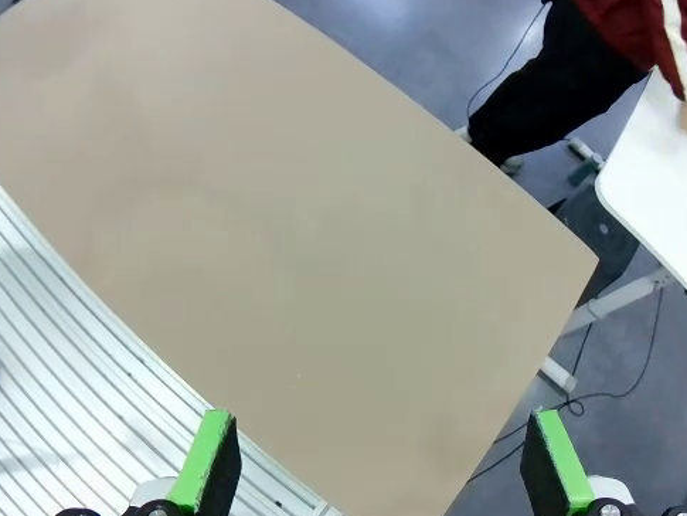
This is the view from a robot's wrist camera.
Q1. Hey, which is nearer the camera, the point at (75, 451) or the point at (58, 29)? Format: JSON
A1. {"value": "point at (75, 451)"}

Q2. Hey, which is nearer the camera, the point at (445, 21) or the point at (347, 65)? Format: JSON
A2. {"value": "point at (347, 65)"}

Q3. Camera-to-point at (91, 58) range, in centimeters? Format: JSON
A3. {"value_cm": 79.5}

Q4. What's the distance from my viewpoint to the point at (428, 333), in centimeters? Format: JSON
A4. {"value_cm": 71.9}

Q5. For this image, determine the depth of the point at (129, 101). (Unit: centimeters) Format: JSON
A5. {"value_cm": 77.4}

